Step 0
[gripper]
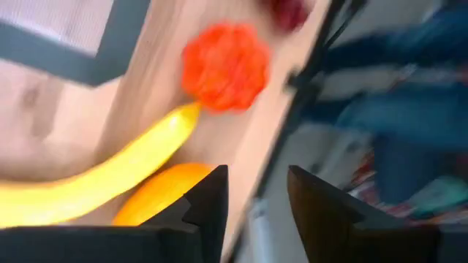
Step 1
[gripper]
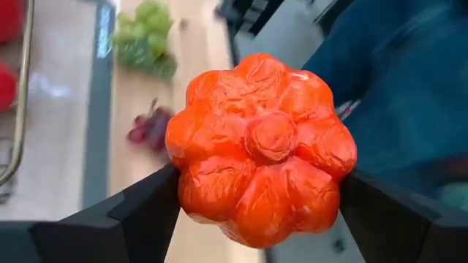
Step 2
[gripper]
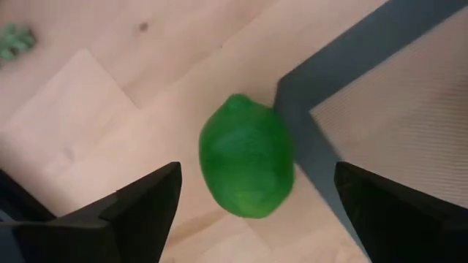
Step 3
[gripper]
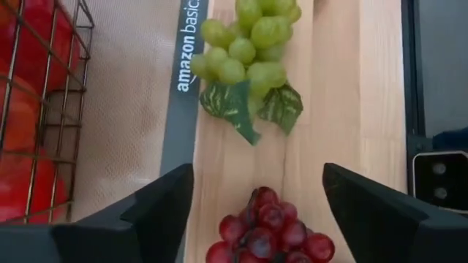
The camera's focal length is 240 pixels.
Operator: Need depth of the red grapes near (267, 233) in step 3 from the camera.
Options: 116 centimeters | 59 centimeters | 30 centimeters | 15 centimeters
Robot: 15 centimeters
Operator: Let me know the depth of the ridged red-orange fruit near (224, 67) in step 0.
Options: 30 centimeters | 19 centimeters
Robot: 19 centimeters
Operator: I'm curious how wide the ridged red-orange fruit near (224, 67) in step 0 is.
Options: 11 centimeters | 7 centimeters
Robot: 7 centimeters
